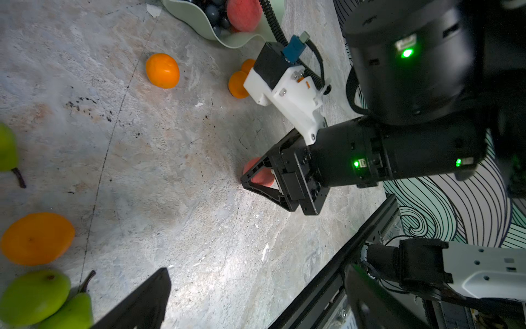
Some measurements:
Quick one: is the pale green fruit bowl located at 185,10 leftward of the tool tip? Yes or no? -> Yes
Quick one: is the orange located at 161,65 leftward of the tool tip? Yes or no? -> Yes
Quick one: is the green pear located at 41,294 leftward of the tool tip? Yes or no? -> Yes
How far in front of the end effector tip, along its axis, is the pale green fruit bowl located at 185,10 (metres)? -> Depth-wise, along the approach, the pale green fruit bowl located at 185,10 lies in front of the fingers by 0.182 metres.
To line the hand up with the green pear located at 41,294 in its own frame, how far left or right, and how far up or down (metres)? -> The sideways and vertical offset from the gripper's axis to the green pear located at 41,294 is 0.136 metres to the left and 0.029 metres down.
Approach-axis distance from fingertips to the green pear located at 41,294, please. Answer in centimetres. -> The gripper's remaining advance to be level with the green pear located at 41,294 is 1.1 centimetres.
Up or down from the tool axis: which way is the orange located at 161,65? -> For pointing at the orange located at 161,65, the required vertical shift in gripper coordinates is up.
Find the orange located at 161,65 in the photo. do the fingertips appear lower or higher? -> The fingertips are lower in the photo.
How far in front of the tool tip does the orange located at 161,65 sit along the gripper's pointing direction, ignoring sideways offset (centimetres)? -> To be level with the orange located at 161,65, the gripper must still advance 14.9 centimetres.
